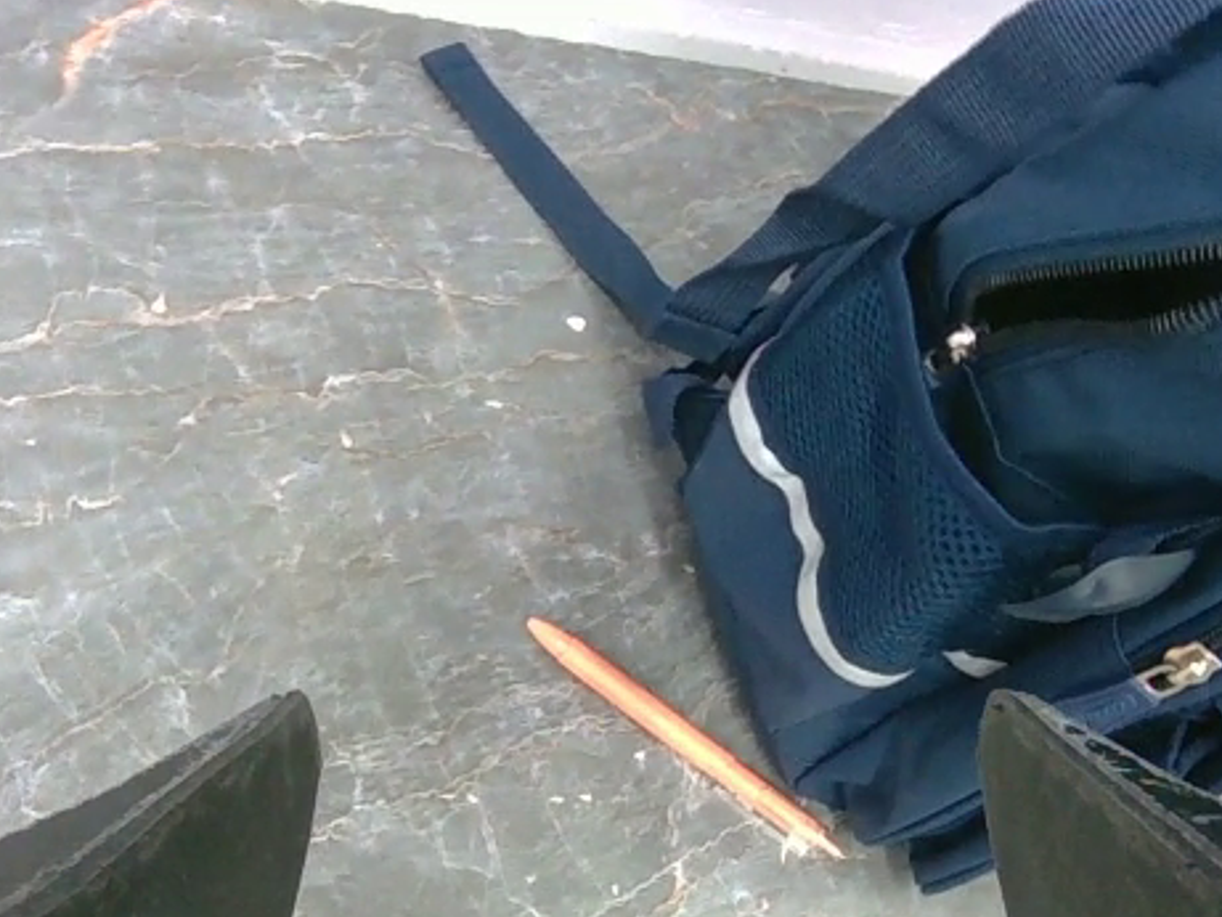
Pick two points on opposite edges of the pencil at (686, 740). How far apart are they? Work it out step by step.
Actual span ~ 14.7 cm
Edge pixels: (529, 620), (841, 858)
Span in the image = sqrt((841 - 529)**2 + (858 - 620)**2) = 392 px
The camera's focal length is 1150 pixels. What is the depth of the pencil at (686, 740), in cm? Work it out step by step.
Distance = focal length * actual span / span in the image = 1150 * 14.7 / 392 = 43.1 cm
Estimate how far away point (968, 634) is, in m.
0.293
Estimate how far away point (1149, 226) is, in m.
0.212
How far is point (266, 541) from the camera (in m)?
0.390
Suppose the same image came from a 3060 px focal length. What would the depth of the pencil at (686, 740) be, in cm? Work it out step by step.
Distance = focal length * actual span / span in the image = 3060 * 14.7 / 392 = 114.8 cm
